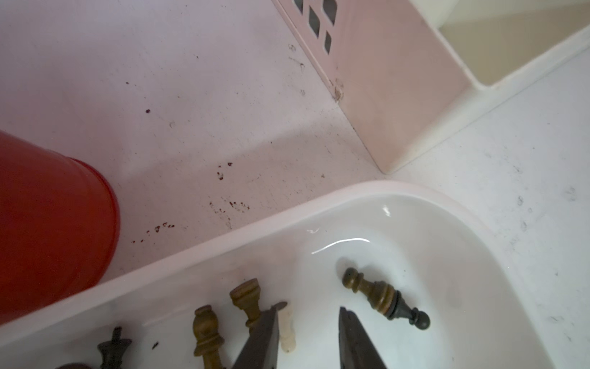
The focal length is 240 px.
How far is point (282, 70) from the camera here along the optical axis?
0.593 feet

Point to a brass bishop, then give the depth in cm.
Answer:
(207, 342), 12.6 cm

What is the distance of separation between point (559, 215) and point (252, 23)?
0.840 ft

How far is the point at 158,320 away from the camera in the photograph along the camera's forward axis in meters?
0.135

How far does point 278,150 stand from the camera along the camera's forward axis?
16.5cm

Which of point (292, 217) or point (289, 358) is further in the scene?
point (289, 358)

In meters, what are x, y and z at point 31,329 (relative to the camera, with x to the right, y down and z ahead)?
(-0.084, 0.043, 0.081)

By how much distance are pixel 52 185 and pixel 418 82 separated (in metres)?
0.161

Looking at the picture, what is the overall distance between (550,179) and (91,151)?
12.30 inches

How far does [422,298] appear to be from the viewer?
0.140 metres

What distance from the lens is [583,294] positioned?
0.143m

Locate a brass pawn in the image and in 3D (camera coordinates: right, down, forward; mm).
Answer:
(382, 299), at (48, 58, 128)

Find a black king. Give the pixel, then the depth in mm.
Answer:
[111, 357], 124 mm

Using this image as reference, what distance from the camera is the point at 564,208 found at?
15.6 centimetres

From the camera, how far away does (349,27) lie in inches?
5.04

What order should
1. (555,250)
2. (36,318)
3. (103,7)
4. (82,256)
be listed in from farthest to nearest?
(103,7)
(555,250)
(82,256)
(36,318)

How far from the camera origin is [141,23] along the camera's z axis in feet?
0.622

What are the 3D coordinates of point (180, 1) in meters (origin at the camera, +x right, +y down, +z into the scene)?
(-0.089, -0.134, 0.195)

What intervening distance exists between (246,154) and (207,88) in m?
0.056

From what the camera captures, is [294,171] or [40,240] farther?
[294,171]
